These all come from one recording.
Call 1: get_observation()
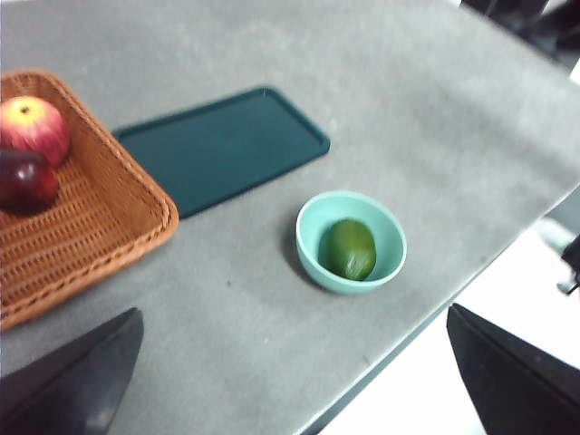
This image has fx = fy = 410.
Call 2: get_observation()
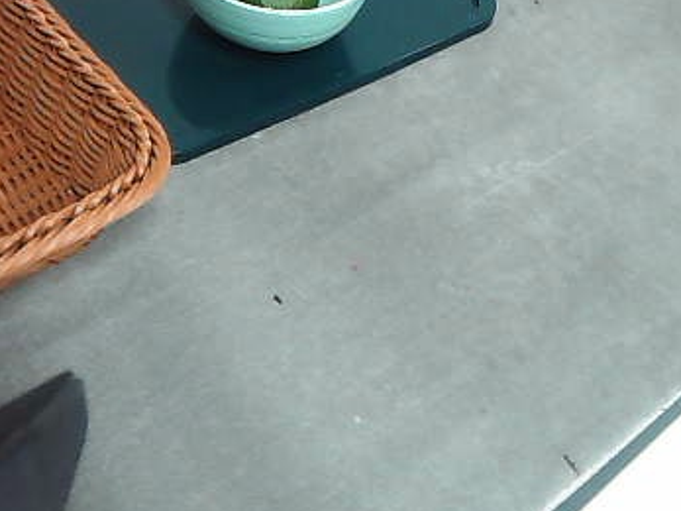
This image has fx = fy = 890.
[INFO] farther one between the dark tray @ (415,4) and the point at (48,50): the dark tray @ (415,4)
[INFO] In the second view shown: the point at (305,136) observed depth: 0.50 m
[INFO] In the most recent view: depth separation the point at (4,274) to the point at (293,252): 0.09 m
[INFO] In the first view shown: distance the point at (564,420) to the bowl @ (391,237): 0.39 m
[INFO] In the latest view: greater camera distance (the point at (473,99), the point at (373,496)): the point at (473,99)
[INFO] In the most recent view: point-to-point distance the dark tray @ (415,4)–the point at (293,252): 0.21 m
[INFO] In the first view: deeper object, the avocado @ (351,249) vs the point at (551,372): the avocado @ (351,249)
